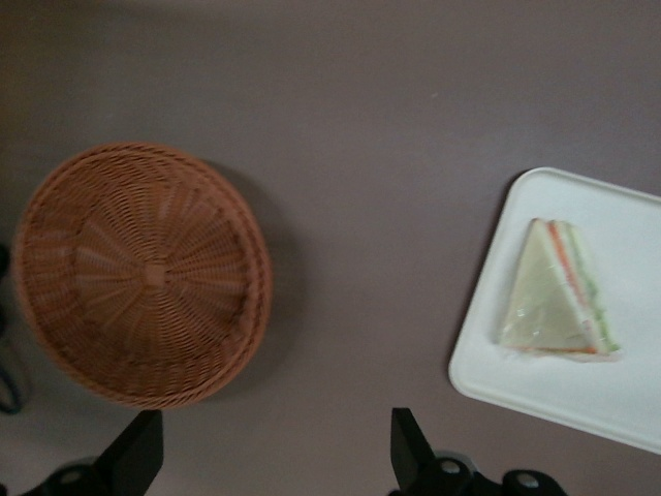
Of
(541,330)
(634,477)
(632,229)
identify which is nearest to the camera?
(541,330)

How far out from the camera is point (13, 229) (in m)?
0.493

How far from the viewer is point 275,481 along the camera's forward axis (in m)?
0.507

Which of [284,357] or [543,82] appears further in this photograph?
[284,357]

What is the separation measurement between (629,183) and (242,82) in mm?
430

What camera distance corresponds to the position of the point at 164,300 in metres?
0.469

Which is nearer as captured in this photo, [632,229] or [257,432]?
[632,229]

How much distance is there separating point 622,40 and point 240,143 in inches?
16.07

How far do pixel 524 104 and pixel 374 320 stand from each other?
28.4cm

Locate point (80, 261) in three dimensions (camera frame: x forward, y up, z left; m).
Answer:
(0.477, -0.011, 0.303)

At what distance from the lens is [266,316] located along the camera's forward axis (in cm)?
42.2

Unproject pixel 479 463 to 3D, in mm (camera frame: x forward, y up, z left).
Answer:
(478, -253, -176)

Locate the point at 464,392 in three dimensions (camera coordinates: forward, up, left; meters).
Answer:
(0.462, -0.161, -0.152)

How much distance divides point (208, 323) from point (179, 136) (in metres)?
0.218

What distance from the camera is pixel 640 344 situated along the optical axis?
1.448 ft

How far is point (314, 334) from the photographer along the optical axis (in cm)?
47.5

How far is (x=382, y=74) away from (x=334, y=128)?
0.076 m

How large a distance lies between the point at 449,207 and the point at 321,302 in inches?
7.09

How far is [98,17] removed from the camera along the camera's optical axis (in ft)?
1.470

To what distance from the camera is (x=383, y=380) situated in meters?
0.475

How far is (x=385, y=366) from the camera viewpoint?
473mm

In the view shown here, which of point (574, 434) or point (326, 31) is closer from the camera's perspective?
point (326, 31)

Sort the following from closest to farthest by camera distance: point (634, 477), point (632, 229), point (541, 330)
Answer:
1. point (541, 330)
2. point (632, 229)
3. point (634, 477)
